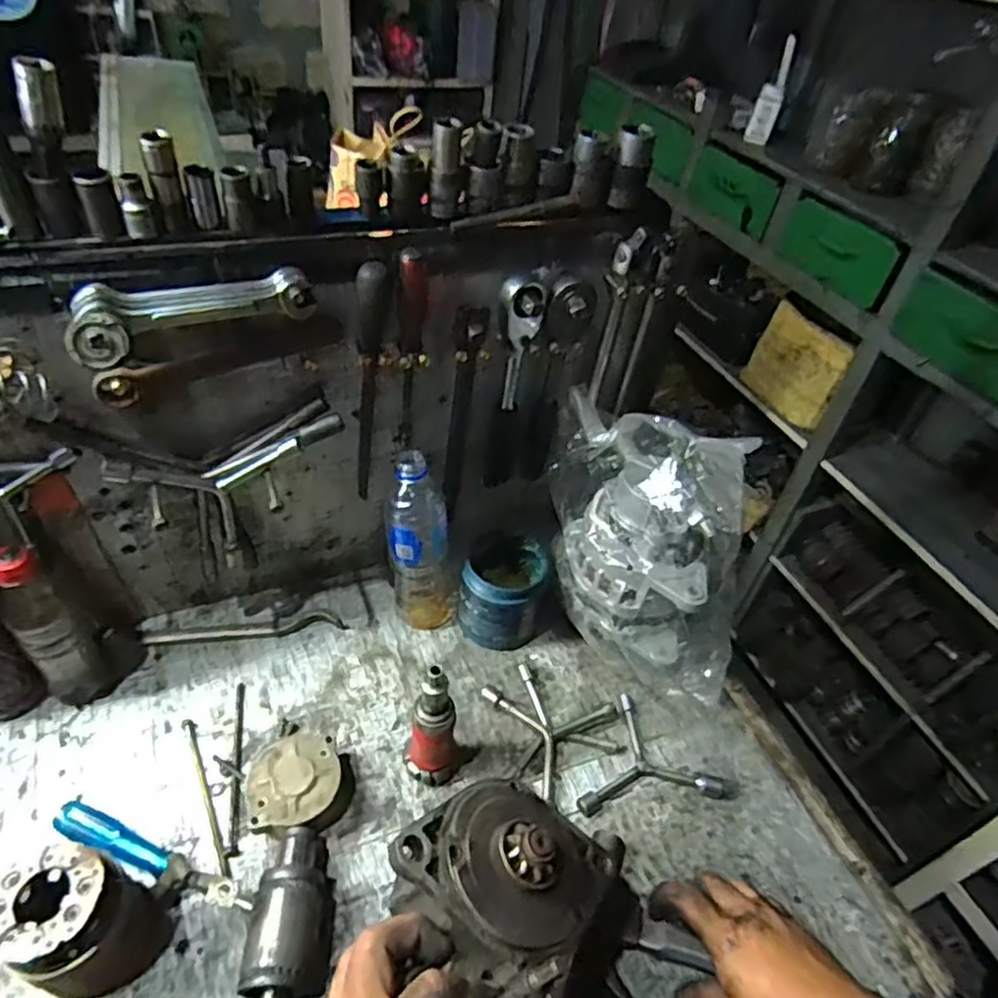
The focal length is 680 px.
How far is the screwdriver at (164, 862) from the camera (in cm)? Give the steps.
Edge pixels: (58, 812), (248, 912)
Actual size across the view ≈ 17.6 cm
Size in the image = √((248 - 58)² + (912 - 812)²) = 215 px
Distance = focal length × actual size / size in the image = 680 × 17.6 / 215 = 55.7 cm
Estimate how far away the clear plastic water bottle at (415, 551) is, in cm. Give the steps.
Edge pixels: (408, 450), (427, 630)
Actual size across the view ≈ 18.9 cm
Size in the image = √((427 - 408)² + (630 - 450)²) = 181 px
Distance = focal length × actual size / size in the image = 680 × 18.9 / 181 = 71.0 cm
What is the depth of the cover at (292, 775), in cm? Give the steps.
Edge pixels: (298, 731), (298, 826)
Actual size across the view ≈ 8.3 cm
Size in the image = 826 - 731 = 95 px
Distance = focal length × actual size / size in the image = 680 × 8.3 / 95 = 59.4 cm
